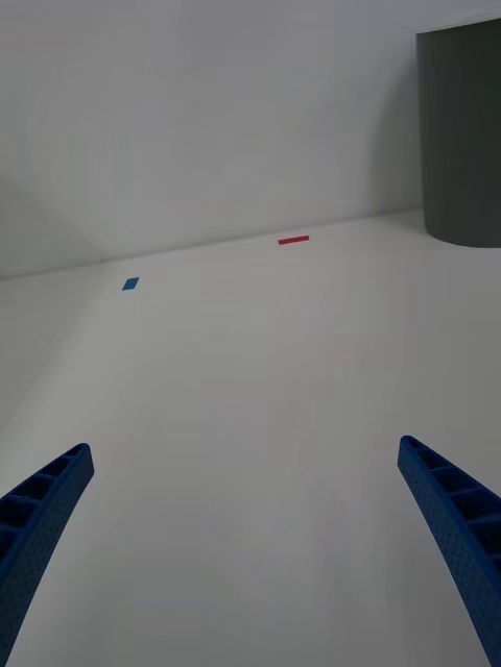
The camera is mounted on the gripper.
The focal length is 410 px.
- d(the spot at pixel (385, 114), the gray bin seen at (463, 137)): 0.15 meters
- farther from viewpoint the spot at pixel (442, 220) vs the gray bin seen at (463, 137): the spot at pixel (442, 220)
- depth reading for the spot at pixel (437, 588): 0.20 meters
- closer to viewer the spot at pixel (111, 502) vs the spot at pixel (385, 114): the spot at pixel (111, 502)
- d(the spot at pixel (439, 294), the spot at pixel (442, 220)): 0.14 meters
